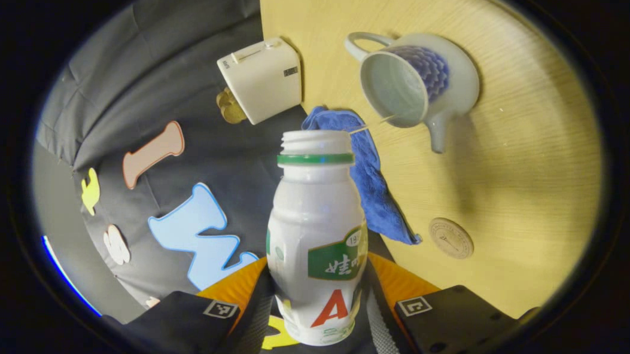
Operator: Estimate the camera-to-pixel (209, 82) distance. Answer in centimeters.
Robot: 56
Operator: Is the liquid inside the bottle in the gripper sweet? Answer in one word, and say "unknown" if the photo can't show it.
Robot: Unknown
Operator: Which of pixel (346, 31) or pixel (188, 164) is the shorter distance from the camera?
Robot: pixel (346, 31)
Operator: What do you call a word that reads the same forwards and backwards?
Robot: A palindrome
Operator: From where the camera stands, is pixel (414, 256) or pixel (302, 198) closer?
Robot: pixel (302, 198)
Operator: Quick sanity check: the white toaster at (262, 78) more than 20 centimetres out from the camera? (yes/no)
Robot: Yes
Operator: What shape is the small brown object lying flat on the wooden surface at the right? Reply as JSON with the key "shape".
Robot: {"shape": "round"}
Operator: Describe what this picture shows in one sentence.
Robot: A gripper holds a white bottle above a table that is part wood and part dark cloth, with a teapot, a blue cloth, a small white appliance and colourful letter shapes around it.
